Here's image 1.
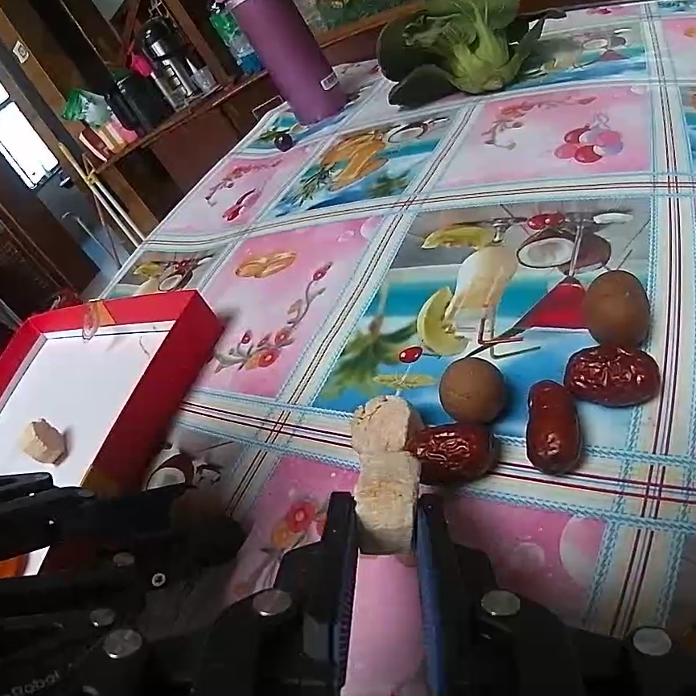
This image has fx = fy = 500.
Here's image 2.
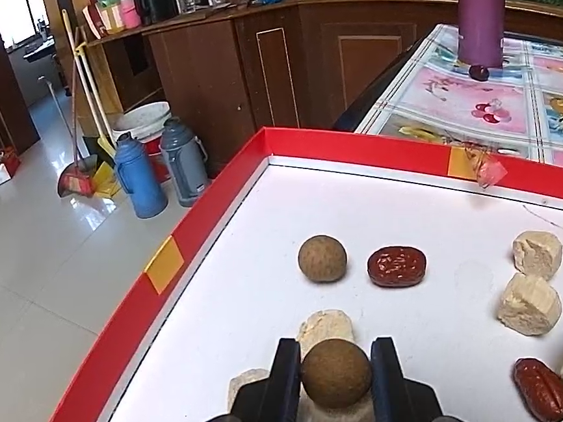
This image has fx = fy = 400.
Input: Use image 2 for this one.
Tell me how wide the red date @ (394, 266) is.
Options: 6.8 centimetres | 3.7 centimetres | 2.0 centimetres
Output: 2.0 centimetres
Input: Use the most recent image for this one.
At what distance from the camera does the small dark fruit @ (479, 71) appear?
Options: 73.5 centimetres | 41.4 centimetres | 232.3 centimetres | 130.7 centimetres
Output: 41.4 centimetres
